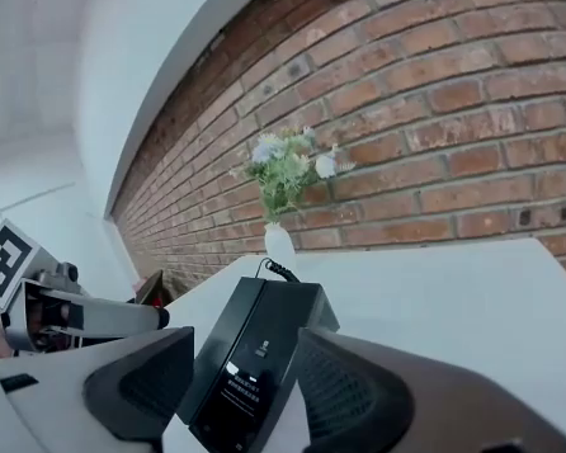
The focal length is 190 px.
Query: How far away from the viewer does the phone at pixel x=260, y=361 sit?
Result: about 157 mm
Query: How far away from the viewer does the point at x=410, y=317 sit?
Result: about 232 mm
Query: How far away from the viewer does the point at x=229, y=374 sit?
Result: about 154 mm
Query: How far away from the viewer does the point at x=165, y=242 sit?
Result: about 1140 mm
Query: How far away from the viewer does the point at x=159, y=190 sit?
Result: about 942 mm
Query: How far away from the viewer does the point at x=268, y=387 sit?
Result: about 134 mm
